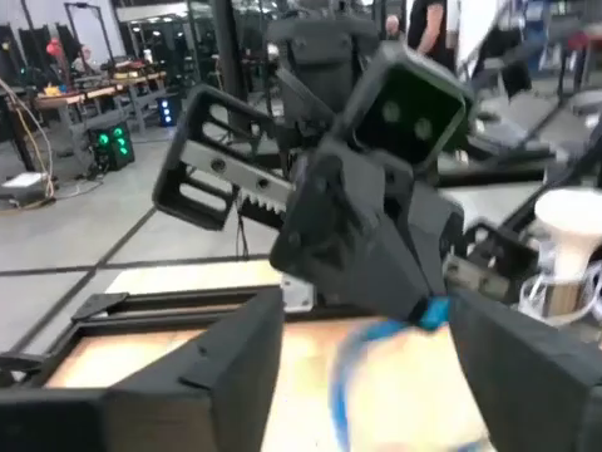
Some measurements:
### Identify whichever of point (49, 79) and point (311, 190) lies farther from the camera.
point (49, 79)

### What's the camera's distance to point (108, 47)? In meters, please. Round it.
5.0 m

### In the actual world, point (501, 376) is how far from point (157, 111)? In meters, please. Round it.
6.2 m

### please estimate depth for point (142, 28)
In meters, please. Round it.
5.2 m

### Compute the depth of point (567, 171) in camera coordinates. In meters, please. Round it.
0.5 m

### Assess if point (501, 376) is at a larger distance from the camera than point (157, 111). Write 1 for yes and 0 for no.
0

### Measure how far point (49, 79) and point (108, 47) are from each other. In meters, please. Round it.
1.1 m

